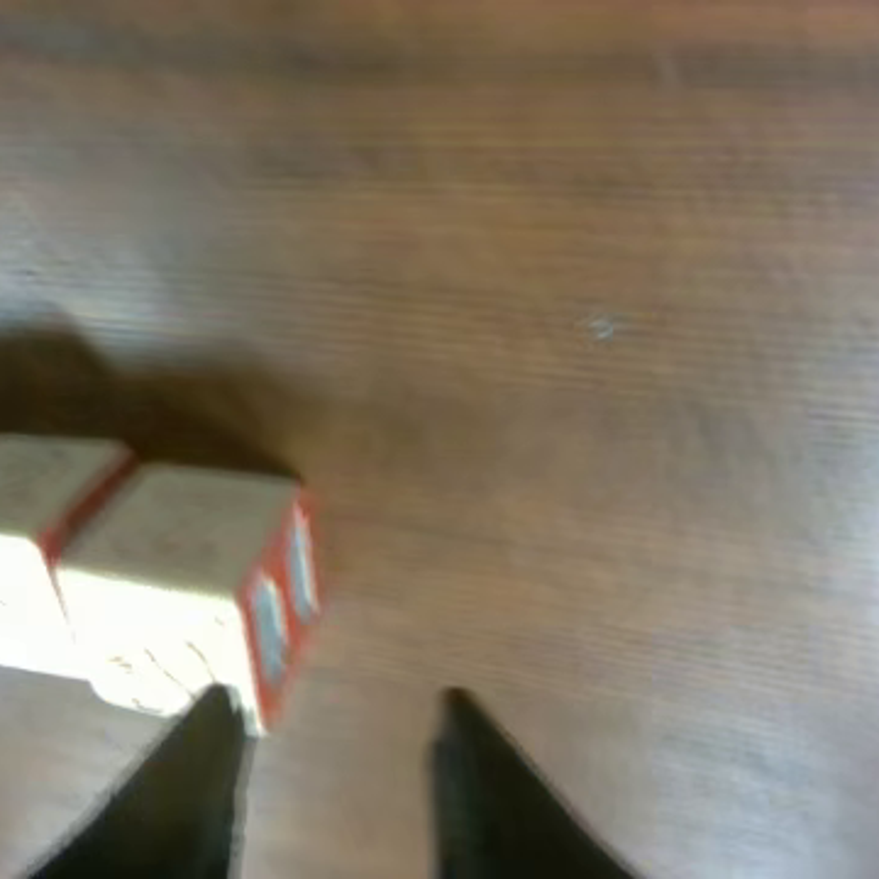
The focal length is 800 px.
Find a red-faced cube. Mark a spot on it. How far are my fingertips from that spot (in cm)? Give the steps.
Where the fingertips would meet: pixel (330, 727), depth ≈ 9.5 cm
Red-faced cube: pixel (184, 572), depth ≈ 11.5 cm
Forward = object depth − fingertip depth = 11.5 − 9.5 = 2.0 cm
Right of the fingertips ≈ -2.1 cm
Down from the fingertips ≈ -1.5 cm
Straight-line distance = √(forward² + right² + down²) = √(2.0² + (-2.1)² + (-1.5)²) = 3.3 cm
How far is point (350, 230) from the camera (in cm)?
10.9
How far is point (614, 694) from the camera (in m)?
0.136
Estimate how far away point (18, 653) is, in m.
0.133
